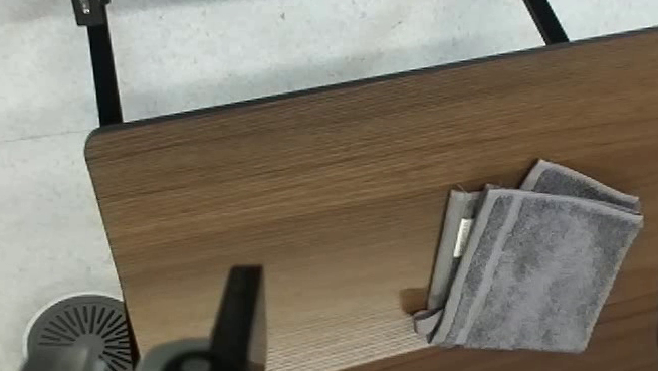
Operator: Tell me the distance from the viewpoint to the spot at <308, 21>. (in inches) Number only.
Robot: 51.7
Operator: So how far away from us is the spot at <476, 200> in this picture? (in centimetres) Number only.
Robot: 69.7
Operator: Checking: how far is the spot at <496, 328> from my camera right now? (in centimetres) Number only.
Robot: 77.2
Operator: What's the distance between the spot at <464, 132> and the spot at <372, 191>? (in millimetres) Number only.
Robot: 100
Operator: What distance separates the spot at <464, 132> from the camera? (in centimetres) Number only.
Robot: 67.3
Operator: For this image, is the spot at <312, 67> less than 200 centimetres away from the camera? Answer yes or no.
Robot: Yes.
